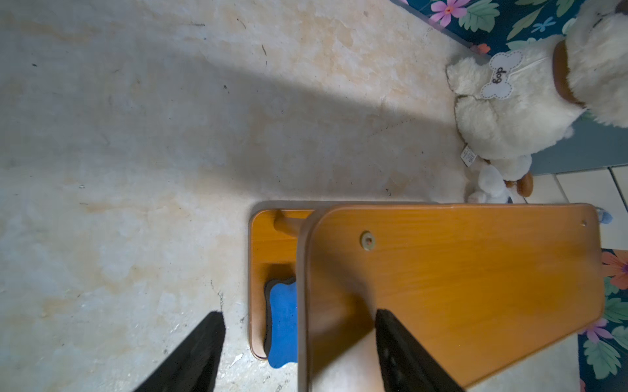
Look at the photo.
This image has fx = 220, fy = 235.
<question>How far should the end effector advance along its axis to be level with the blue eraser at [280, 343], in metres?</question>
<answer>Something like 0.057 m.</answer>
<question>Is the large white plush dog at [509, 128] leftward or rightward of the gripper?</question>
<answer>I'd say right.</answer>
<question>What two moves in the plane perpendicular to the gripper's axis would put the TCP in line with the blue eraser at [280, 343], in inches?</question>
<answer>Move 0.8 in to the left and 4.3 in down.</answer>
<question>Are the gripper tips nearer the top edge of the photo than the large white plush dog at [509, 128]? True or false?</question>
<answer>False.</answer>
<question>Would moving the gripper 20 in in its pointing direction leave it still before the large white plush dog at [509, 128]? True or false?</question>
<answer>False</answer>
